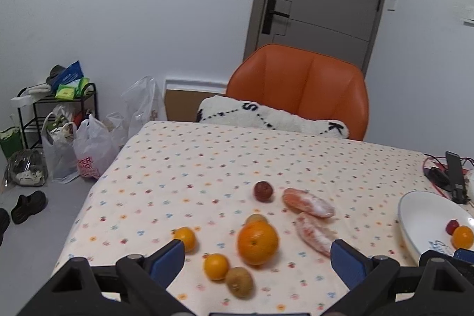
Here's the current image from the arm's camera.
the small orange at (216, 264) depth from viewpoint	8.8in.
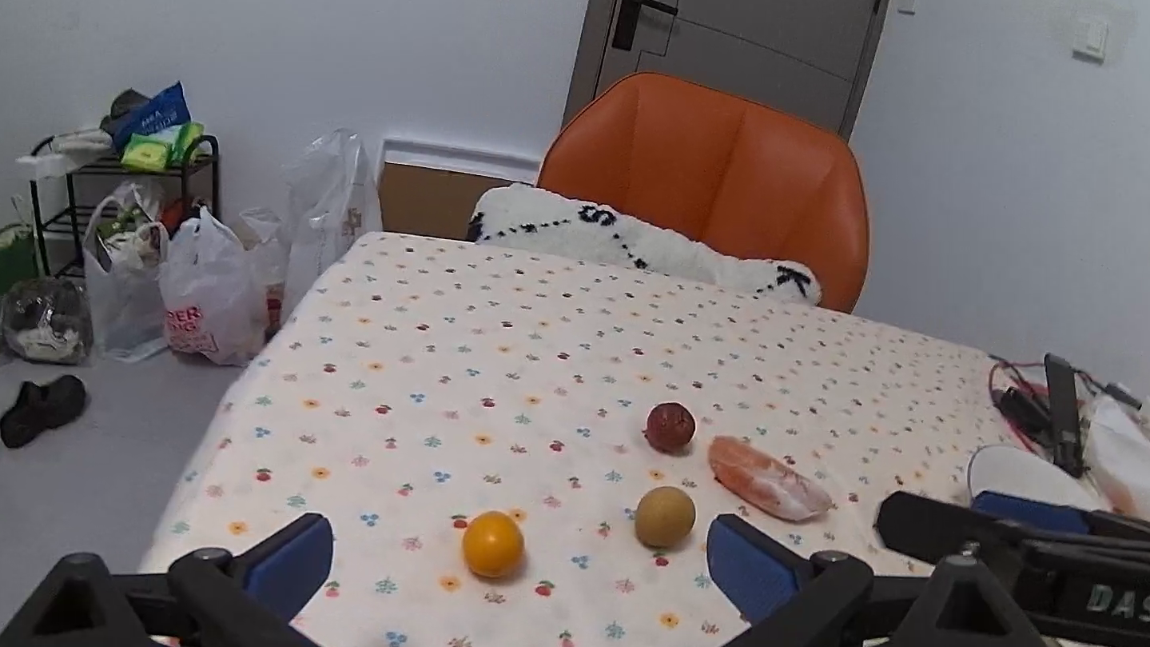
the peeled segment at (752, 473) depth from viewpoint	11.2in.
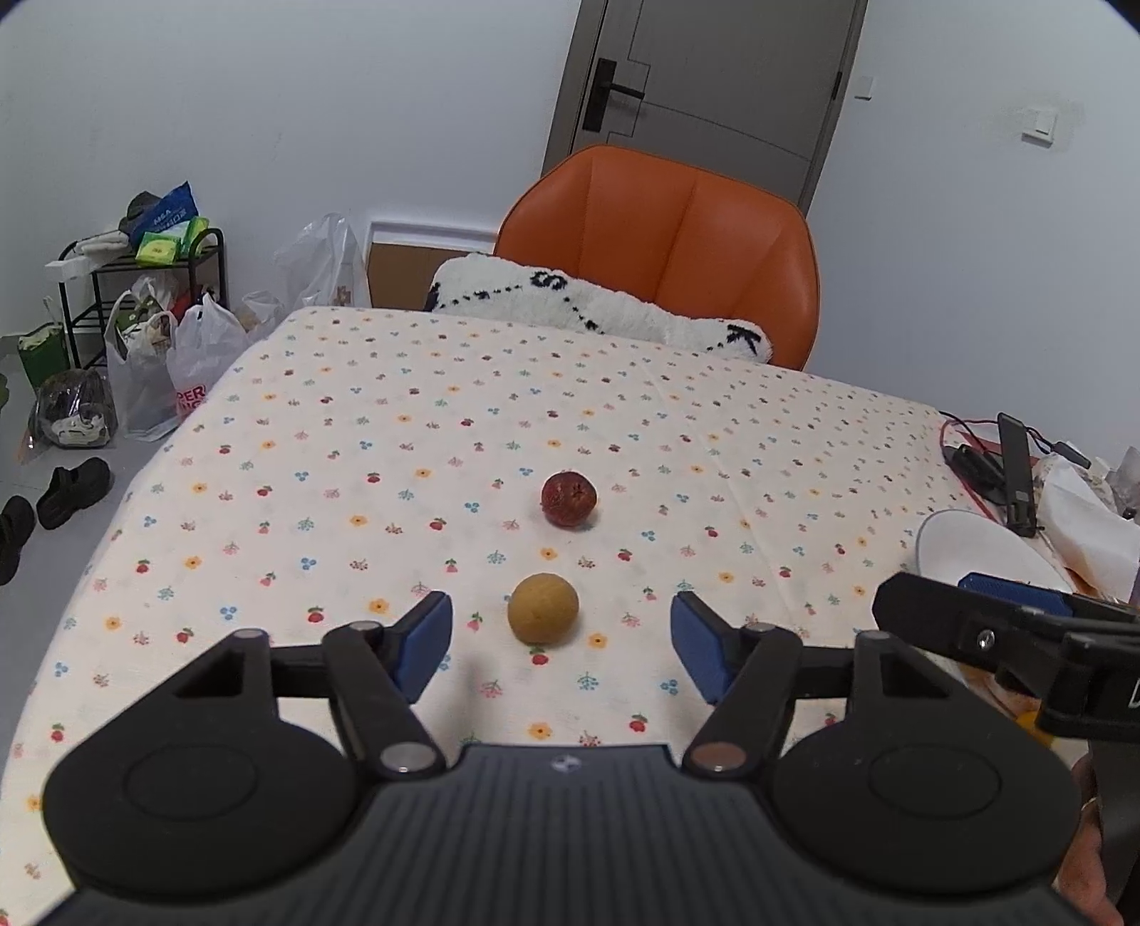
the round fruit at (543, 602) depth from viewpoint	7.7in.
